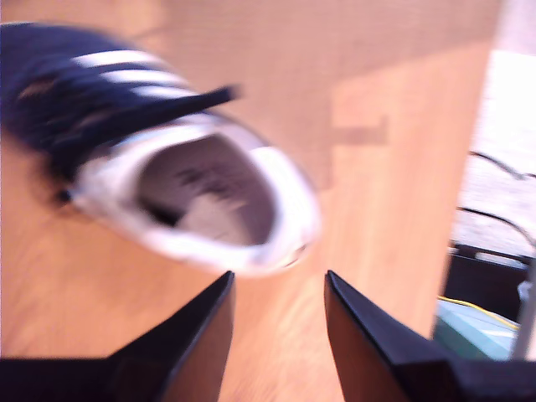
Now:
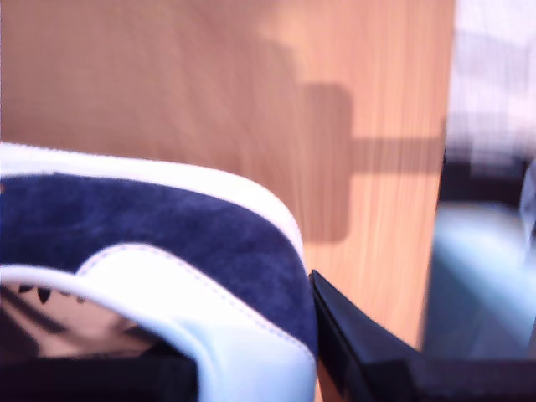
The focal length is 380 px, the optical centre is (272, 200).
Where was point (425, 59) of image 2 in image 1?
[457, 145]
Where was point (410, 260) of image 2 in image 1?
[431, 263]
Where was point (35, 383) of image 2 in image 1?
on the gripper
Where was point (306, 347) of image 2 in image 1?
moved
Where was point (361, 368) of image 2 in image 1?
on the gripper
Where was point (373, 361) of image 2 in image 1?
on the gripper
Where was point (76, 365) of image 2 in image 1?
on the gripper
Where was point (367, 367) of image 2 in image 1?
on the gripper
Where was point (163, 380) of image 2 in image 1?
on the gripper
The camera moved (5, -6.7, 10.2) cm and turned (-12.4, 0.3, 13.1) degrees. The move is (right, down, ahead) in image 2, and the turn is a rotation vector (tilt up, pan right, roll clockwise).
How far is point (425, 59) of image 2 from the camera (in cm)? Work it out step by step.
In image 1: (457, 145)
Lens distortion: small
With the camera's turn undone = (457, 145) rotated by (12.4, -0.3, -13.1) degrees = (439, 13)
Shift in y = 13 - 59 = -46 px
Pixels from centre = 13 - 200 = -187 px
Depth = (focal length * move down - pixels from centre * move ahead) / shift = (380 * (-6.7) - (-187) * 10.2) / (-46) = (-2546 - (-1907.4)) / (-46) = -638.6 / (-46) = 13.9 cm
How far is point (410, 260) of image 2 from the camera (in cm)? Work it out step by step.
In image 1: (431, 263)
Lens distortion: small
With the camera's turn undone = (431, 263) rotated by (12.4, -0.3, -13.1) degrees = (429, 144)
Shift in y = 144 - 260 = -116 px
Pixels from centre = 144 - 200 = -56 px
Depth = (focal length * move down - pixels from centre * move ahead) / shift = (380 * (-6.7) - (-56) * 10.2) / (-116) = (-2546 - (-571.2)) / (-116) = -1974.8 / (-116) = 17.0 cm
